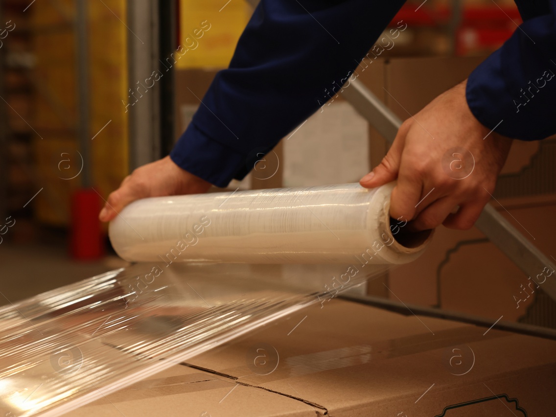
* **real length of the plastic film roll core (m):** 0.45
